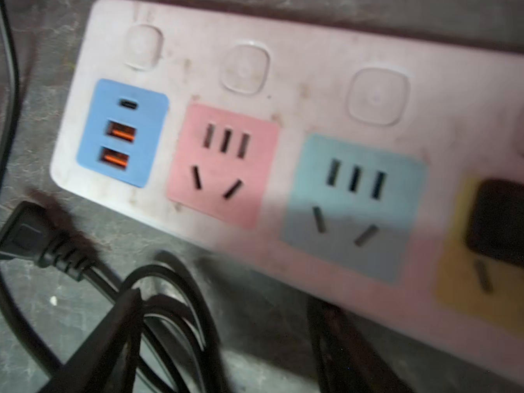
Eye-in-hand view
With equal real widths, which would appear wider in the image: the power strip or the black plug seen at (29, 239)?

the power strip

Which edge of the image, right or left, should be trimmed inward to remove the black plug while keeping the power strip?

left

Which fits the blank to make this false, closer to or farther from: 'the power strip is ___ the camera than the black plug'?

farther from

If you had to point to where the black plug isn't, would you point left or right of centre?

right

